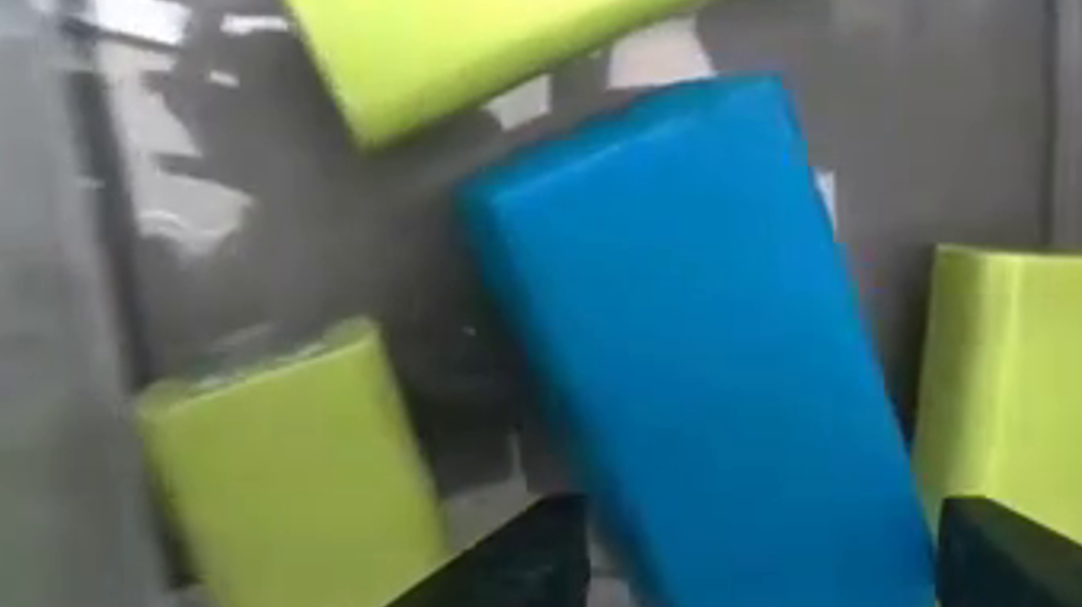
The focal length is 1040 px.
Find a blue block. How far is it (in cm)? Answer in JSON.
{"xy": [652, 234], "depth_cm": 9.2}
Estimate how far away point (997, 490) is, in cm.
12.4
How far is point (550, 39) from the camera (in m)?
0.10
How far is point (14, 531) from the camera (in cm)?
11.2
